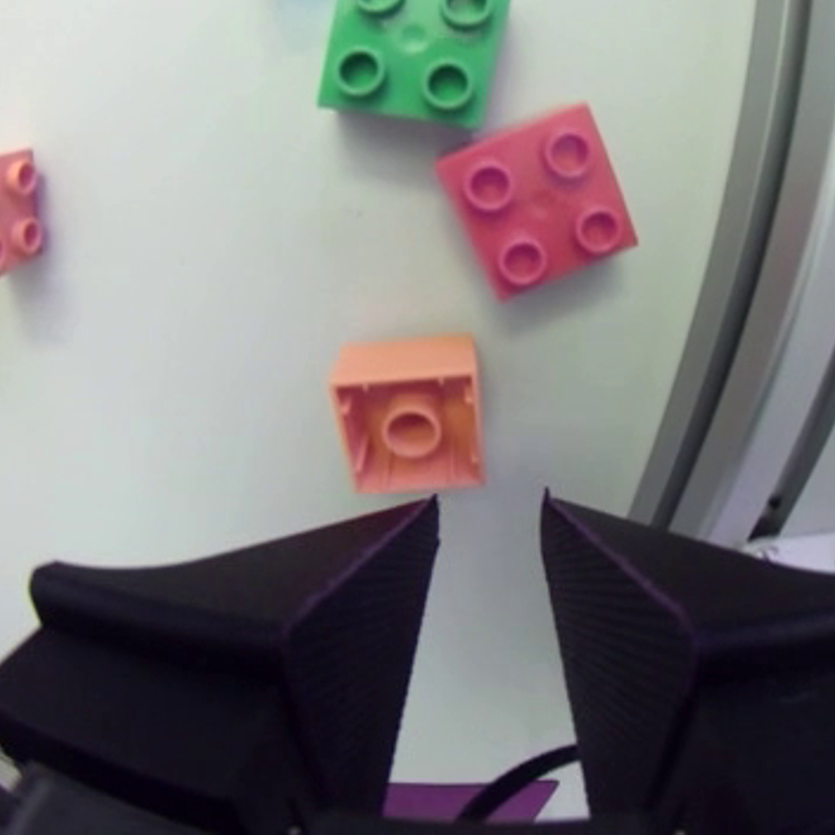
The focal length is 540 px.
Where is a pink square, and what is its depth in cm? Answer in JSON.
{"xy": [539, 195], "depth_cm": 9.8}
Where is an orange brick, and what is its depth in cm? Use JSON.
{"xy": [409, 413], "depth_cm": 12.1}
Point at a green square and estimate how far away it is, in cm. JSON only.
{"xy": [421, 39], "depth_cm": 8.3}
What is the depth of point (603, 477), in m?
0.155
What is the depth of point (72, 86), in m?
0.092
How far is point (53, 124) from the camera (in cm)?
9.5
